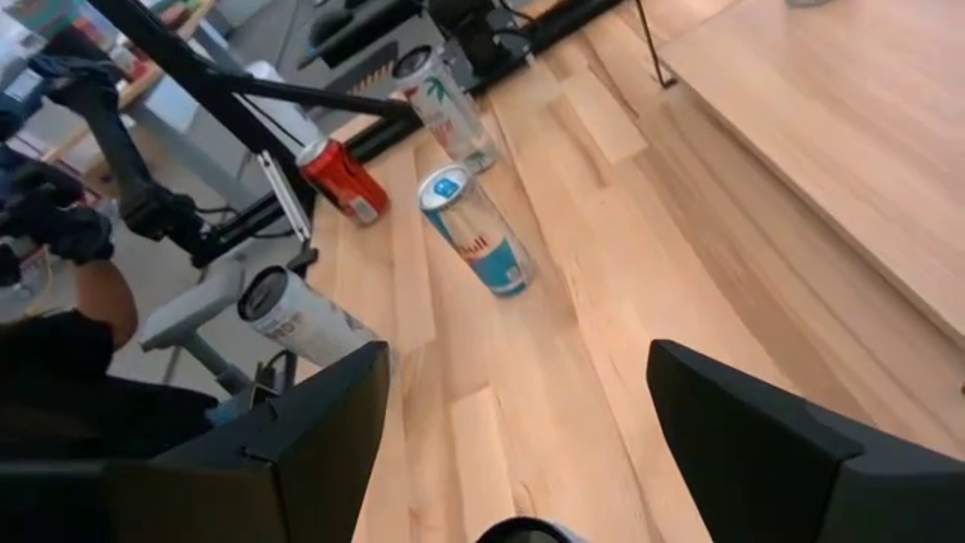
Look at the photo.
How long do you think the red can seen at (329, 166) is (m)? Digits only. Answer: 0.123
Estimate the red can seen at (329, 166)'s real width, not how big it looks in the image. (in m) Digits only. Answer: 0.055
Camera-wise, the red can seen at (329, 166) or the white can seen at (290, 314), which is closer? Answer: white can
